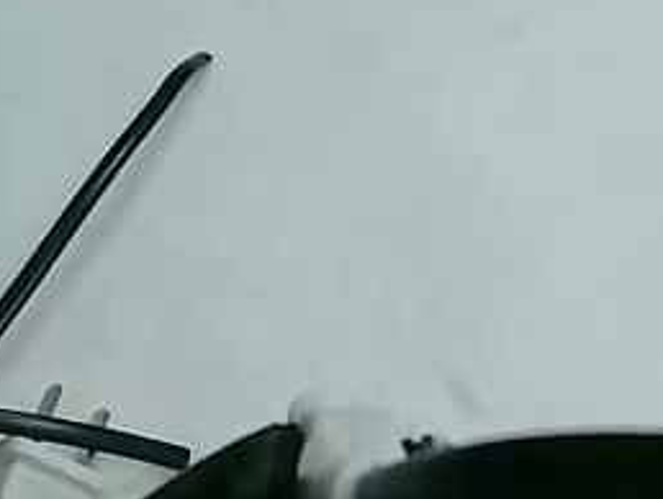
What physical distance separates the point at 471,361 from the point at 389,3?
11.7cm

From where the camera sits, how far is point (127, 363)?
0.272 m

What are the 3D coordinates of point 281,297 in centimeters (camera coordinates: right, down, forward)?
(-1.2, 1.1, 28.0)

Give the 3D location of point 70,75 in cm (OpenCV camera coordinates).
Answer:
(-7.1, -4.7, 32.2)

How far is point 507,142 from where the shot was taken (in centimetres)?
30.3

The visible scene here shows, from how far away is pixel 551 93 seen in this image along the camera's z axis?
312 mm

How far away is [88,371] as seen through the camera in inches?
10.69

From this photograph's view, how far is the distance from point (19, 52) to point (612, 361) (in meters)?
0.181

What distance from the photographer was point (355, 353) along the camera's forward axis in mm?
270

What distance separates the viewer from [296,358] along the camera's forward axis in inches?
10.64

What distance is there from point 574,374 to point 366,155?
0.080m

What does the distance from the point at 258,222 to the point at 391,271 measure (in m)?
0.037

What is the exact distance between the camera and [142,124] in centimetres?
29.9

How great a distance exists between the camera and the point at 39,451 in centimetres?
24.0

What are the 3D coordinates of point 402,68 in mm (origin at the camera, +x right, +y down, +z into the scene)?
(19, -49, 319)

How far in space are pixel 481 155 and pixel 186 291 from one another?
8.4 cm

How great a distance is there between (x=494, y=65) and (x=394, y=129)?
35mm

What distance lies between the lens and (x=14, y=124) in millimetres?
313
